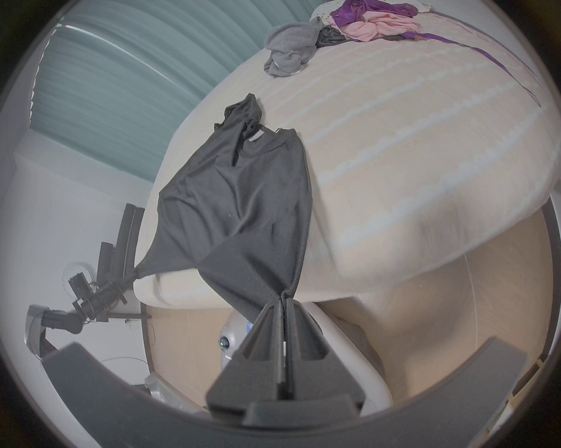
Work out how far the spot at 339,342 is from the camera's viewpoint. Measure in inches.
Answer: 10.4 inches, roughly.
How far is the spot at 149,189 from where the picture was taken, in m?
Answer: Maybe 1.945 metres.
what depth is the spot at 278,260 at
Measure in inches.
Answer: Its depth is about 6.2 inches.
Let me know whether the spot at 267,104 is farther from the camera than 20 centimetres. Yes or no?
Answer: yes
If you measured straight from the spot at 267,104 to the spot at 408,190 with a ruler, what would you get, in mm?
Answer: They're about 344 millimetres apart.
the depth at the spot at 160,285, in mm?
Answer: 366 millimetres or so.
